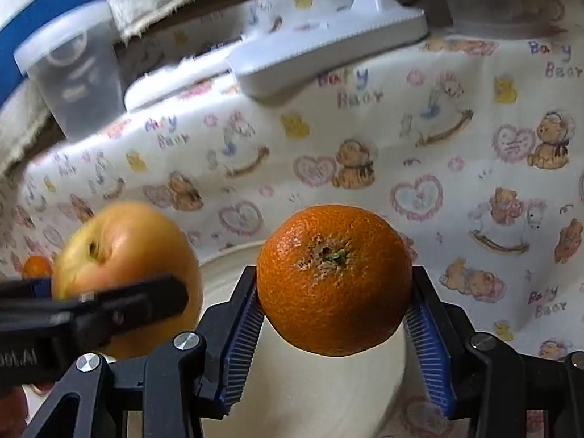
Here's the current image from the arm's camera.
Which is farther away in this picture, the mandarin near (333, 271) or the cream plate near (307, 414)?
The cream plate.
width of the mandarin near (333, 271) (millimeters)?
44 mm.
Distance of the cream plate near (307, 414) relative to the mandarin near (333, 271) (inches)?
5.1 in.
